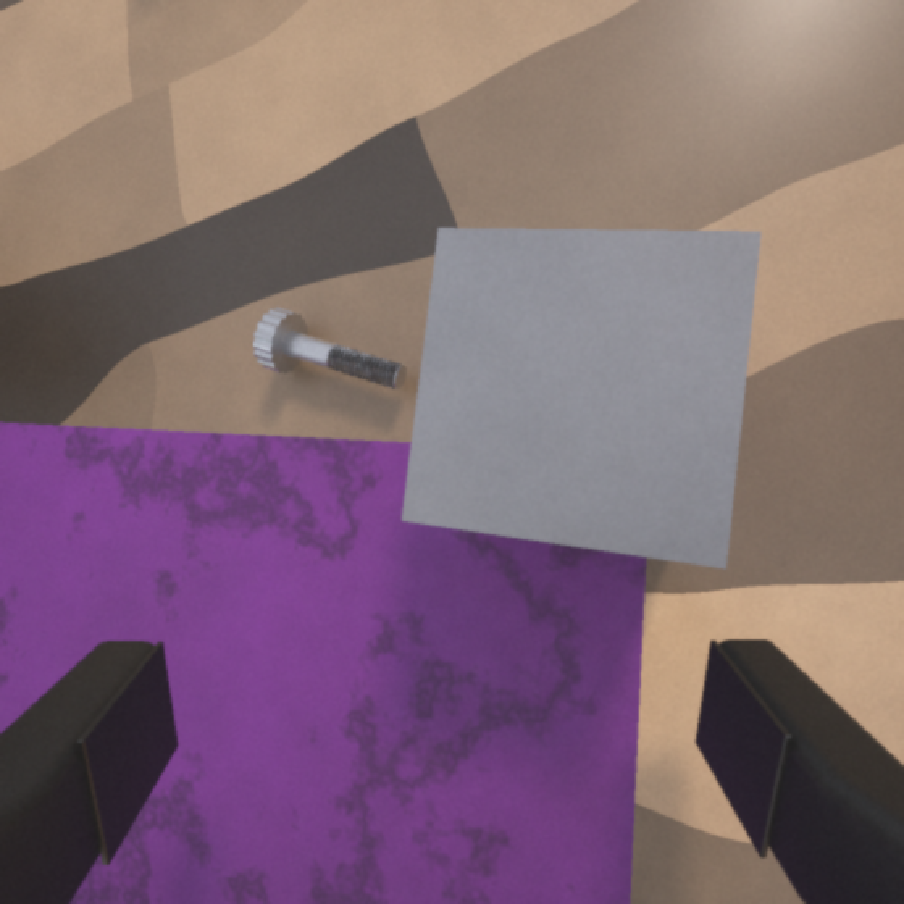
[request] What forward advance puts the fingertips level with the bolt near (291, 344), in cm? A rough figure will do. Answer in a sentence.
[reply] Only counting the approach direction, the bolt near (291, 344) is forward of the fingertip plane by 6 centimetres.
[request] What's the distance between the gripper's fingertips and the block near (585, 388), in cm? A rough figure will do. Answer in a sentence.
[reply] The distance separating the block near (585, 388) from the fingertips is 5 centimetres.
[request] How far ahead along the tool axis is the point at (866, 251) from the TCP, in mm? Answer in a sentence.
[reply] The along-axis distance from the fingertips to the point at (866, 251) works out to 40 millimetres.
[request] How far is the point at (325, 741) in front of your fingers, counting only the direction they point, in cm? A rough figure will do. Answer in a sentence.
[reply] Looking down the gripper's axis, the fingertips are behind the point at (325, 741) by 3 centimetres.
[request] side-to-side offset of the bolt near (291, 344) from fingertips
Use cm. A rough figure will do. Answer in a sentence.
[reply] In the left-right direction, the bolt near (291, 344) is displaced from the claw by 3 centimetres to the left.
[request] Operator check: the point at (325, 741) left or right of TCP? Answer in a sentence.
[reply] Measured against the claw, the point at (325, 741) lies left.
